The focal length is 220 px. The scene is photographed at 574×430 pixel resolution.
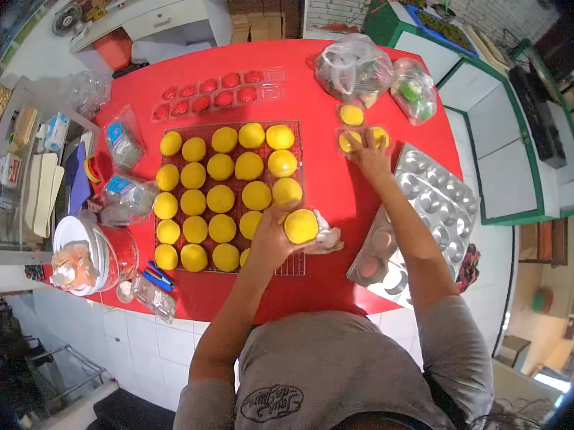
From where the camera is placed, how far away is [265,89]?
568 millimetres

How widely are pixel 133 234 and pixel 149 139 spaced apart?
0.952 ft

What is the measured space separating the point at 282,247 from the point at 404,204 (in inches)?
9.88

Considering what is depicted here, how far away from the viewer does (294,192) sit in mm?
508

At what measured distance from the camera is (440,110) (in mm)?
592

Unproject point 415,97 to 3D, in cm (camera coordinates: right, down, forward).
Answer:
(39.1, -35.0, 51.4)

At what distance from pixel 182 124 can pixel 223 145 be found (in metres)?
0.18

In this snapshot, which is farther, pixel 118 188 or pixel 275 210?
pixel 118 188

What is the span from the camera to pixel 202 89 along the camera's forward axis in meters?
0.57

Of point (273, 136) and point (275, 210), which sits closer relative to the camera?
point (275, 210)

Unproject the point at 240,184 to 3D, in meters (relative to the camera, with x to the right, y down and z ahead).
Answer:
(-0.120, -0.078, 0.556)

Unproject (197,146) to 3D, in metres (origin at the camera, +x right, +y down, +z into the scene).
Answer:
(-0.240, -0.182, 0.538)

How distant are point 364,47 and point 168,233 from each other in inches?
28.97

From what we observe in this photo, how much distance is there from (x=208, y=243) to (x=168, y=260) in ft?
0.39

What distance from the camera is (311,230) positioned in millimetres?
417

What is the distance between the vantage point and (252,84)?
571mm

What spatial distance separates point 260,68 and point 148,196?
0.52 m

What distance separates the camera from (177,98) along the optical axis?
570 mm

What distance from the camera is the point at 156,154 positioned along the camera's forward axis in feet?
1.77

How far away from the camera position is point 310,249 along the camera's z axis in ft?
1.66
